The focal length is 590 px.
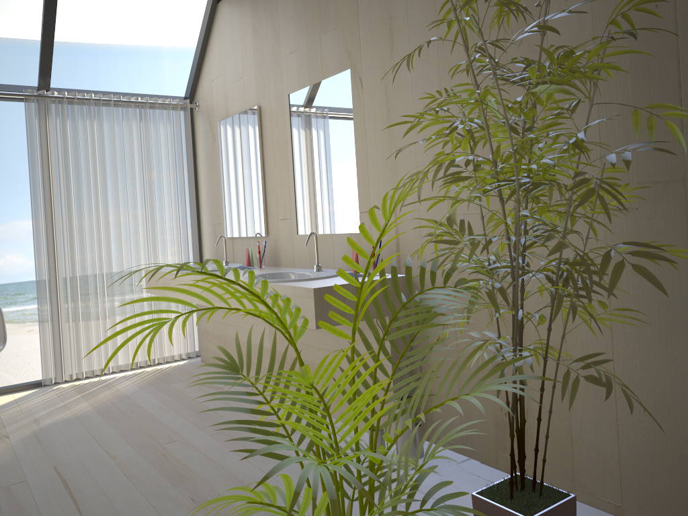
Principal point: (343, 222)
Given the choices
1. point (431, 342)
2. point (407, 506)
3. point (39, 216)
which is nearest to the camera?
point (407, 506)

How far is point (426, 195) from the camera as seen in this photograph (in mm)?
2691

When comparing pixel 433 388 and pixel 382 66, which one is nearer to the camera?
pixel 433 388

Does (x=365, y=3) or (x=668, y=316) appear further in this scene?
(x=365, y=3)

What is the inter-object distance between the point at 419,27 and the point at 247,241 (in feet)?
6.96

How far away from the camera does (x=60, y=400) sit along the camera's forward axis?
3.87m

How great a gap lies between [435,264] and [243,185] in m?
2.91

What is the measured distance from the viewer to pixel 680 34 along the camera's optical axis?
1.76m

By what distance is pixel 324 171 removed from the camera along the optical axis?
11.1ft

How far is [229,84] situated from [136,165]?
3.27ft

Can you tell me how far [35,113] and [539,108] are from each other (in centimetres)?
353

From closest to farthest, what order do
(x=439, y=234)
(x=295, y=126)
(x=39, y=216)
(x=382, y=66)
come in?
(x=439, y=234) < (x=382, y=66) < (x=295, y=126) < (x=39, y=216)

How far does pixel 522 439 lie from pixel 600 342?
1.86 feet

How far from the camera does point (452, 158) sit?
151cm

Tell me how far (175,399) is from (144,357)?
0.96 metres

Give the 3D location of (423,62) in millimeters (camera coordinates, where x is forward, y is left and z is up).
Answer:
(2659, -356, 716)

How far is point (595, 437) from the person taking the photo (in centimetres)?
206

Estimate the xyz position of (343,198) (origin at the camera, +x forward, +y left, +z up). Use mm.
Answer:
(3231, 2, 129)

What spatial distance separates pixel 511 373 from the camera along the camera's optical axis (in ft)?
7.69

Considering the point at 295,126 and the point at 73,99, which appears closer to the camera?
the point at 295,126

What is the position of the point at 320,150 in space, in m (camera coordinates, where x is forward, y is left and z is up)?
(3.39, 0.13, 0.41)

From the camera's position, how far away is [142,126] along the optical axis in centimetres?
463

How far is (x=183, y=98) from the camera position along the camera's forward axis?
16.2ft
